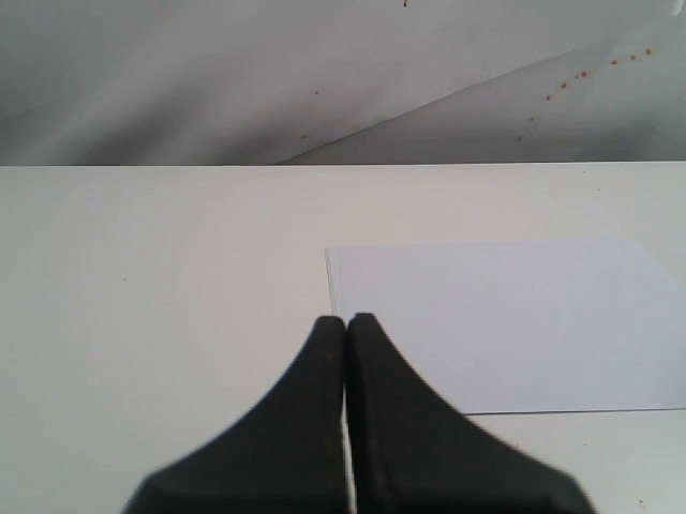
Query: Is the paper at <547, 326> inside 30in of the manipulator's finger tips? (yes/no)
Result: Yes.
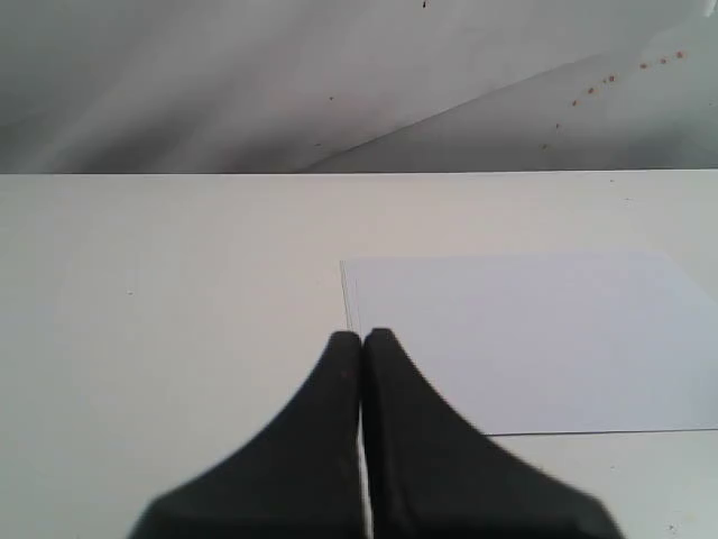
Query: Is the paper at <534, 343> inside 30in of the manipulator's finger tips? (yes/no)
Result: Yes.
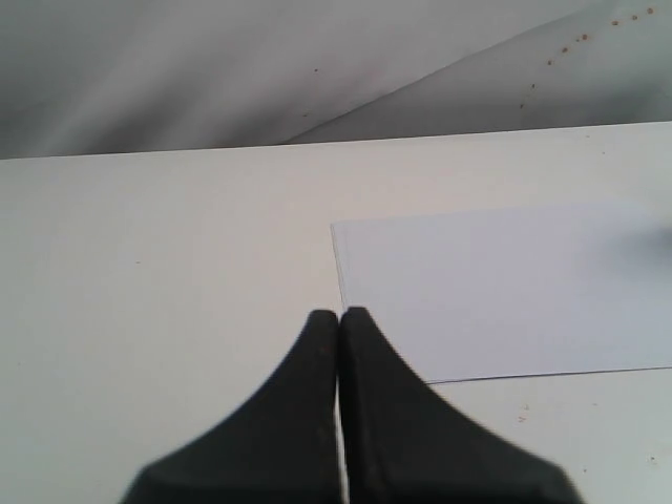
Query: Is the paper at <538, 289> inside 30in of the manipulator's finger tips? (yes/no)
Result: Yes.
